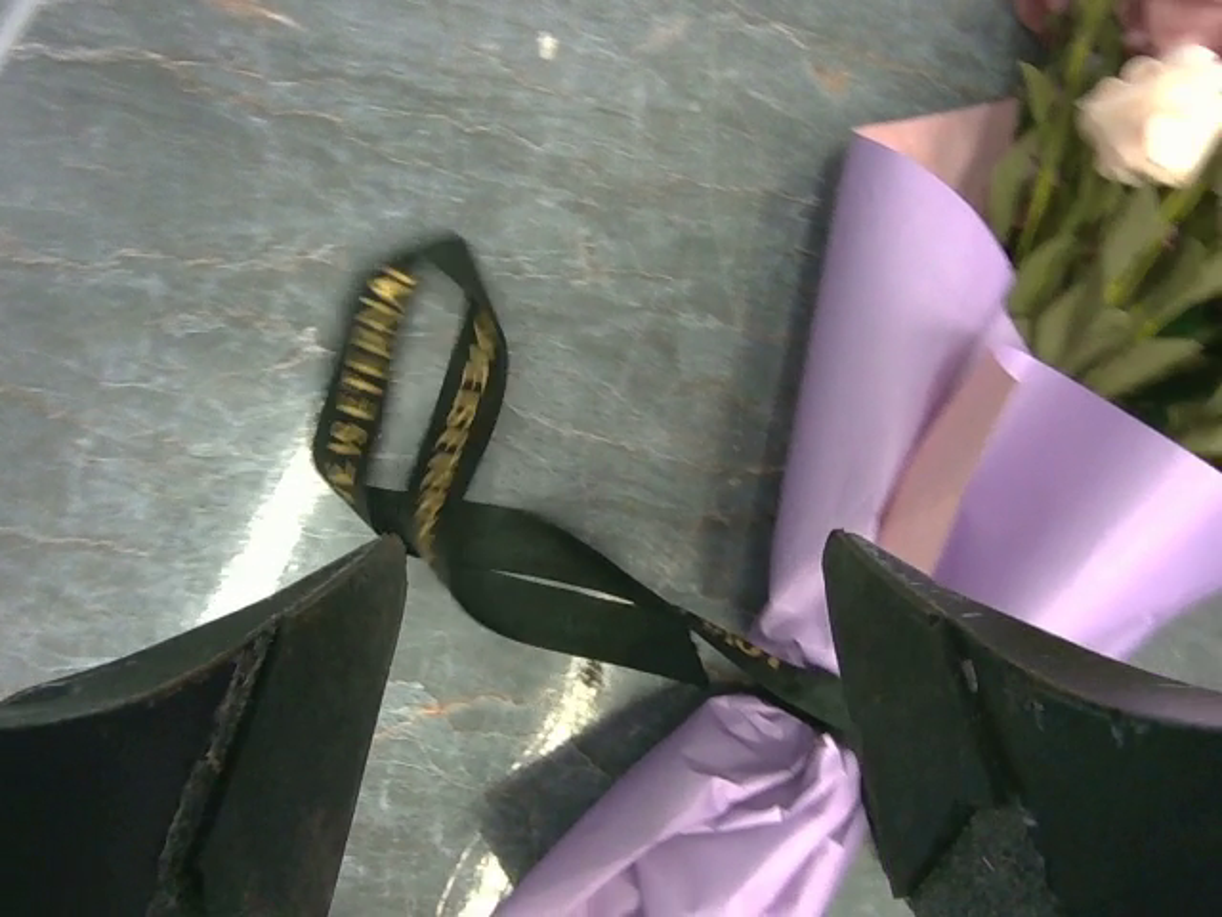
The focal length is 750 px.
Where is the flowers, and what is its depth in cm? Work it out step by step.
Position in the image: (1156, 115)
Edge pixels: (1149, 58), (1149, 180)
Apparent size = 180 - 58 = 122 px
True size: about 3.9 cm
Distance = focal length * true size / apparent size = 750 * 3.9 / 122 = 24.0 cm
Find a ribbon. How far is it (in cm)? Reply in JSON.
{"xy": [411, 411], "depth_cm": 28.5}
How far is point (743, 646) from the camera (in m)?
0.28
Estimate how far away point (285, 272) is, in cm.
27.2
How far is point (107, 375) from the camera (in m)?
0.26
